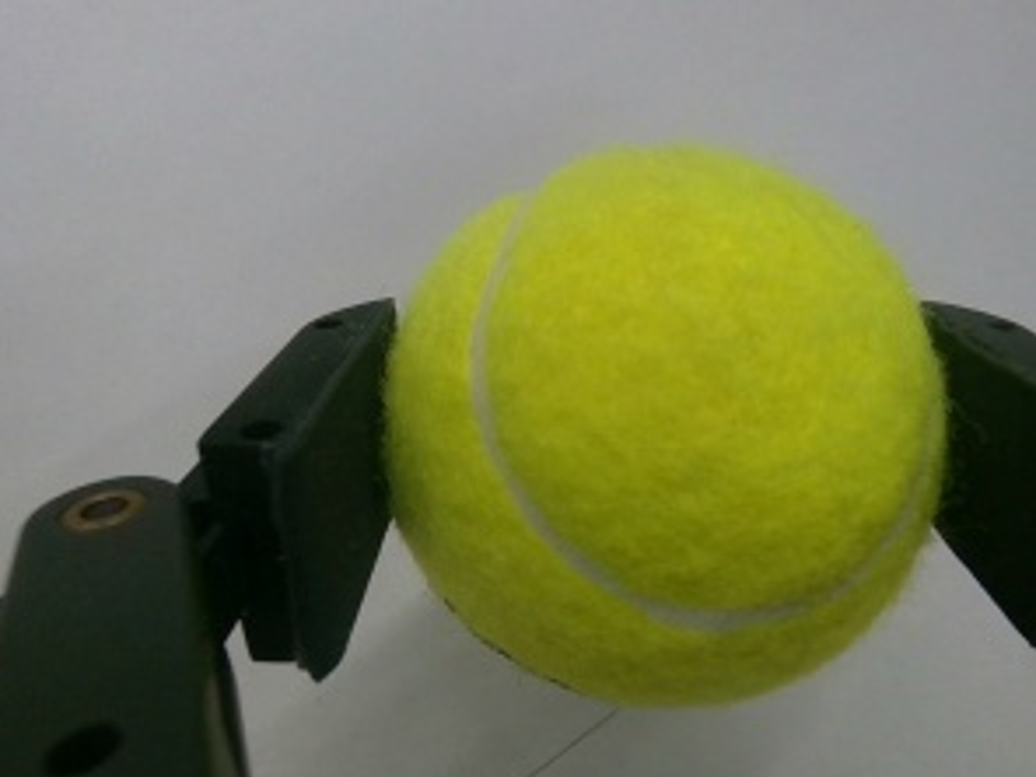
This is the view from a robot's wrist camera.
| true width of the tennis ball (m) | 0.065 |
